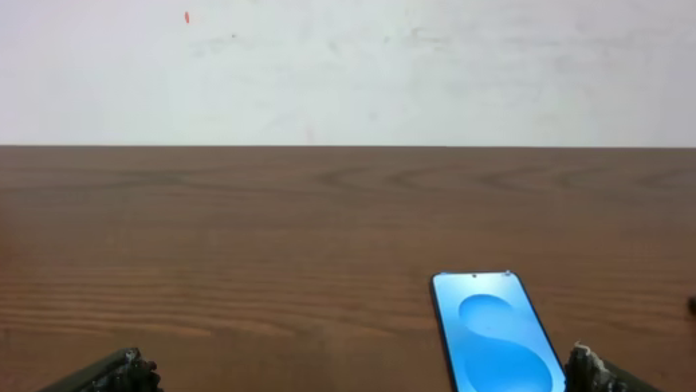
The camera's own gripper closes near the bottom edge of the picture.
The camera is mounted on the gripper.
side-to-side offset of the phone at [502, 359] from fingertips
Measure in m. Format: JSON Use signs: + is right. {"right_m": 0.094}
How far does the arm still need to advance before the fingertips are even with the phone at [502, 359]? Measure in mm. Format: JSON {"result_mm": 153}
